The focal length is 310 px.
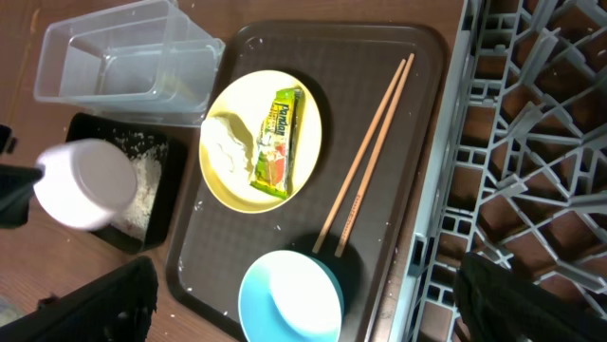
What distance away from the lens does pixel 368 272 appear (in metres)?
0.329

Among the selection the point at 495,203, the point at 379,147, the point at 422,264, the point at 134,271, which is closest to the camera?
the point at 134,271

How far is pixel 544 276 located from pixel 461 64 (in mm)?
191

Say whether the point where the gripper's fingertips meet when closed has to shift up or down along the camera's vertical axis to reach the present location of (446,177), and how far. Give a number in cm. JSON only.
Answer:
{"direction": "up", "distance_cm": 2.9}

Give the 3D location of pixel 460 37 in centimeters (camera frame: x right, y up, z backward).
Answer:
(12.0, 9.9, -22.9)

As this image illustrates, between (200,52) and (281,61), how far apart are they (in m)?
0.115

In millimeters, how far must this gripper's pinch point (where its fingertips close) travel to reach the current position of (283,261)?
260

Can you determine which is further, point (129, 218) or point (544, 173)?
point (129, 218)

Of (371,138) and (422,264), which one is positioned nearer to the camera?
(422,264)

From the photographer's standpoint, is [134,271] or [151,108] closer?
[134,271]

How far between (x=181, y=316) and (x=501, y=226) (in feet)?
1.358

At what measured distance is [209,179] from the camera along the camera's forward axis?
426 mm

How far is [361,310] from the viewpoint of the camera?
32.6cm

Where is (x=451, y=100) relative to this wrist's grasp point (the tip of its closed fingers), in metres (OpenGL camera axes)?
(0.112, 0.086, -0.132)

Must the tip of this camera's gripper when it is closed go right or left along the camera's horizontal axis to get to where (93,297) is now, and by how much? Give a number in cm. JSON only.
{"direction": "left", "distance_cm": 4.6}

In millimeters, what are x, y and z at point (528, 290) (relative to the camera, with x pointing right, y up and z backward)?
(52, -27, -69)

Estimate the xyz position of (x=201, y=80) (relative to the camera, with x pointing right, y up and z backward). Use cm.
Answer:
(-14.0, 12.6, -43.4)

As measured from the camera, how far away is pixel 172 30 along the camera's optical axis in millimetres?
371

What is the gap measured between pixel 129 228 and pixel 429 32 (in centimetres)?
51.3

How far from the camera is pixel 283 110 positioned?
38.4 cm

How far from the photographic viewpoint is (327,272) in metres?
0.315

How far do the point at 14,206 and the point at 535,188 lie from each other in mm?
547

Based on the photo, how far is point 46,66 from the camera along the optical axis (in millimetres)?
513

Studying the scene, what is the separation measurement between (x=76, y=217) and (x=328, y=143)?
31.1 cm

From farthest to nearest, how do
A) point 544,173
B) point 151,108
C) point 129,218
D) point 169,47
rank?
point 129,218, point 151,108, point 169,47, point 544,173

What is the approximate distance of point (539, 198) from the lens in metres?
0.263

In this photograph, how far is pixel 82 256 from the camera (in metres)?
0.550
